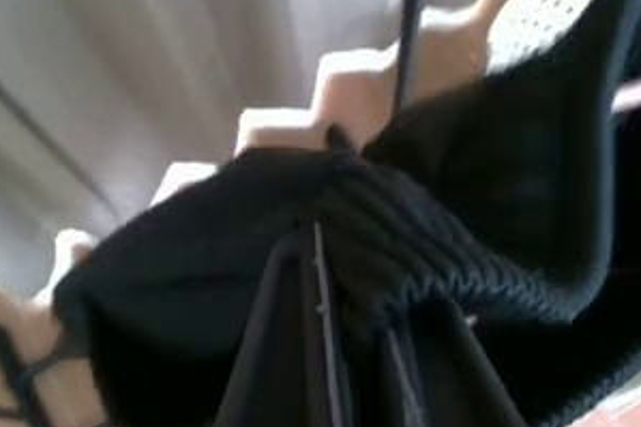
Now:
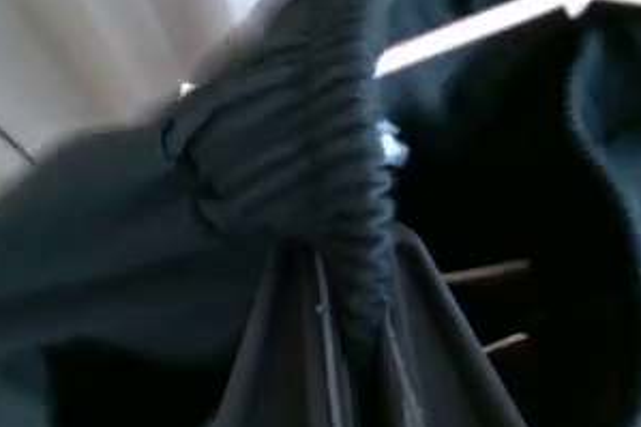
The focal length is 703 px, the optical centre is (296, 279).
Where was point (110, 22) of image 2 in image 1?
[176, 45]
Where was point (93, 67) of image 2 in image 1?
[157, 90]
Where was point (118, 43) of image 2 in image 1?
[183, 67]
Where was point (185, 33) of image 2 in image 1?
[248, 55]
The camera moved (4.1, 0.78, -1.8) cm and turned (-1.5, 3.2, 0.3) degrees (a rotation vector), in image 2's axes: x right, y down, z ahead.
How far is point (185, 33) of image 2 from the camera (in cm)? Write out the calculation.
Match in image 1: (248, 55)
Lens distortion: small
Without the rotation = (248, 55) rotated by (1.5, -3.2, -0.3) degrees = (207, 34)
Disparity in x = 207 - 185 = 22 px
Pixels from centre = 207 - 296 = -89 px
Depth = (focal length * move right - pixels from centre * move ahead) / disparity = (703 * 4.1 - (-89) * (-1.8)) / 22 = (2882.3 - 160.2) / 22 = 2722.1 / 22 = 123.7 cm
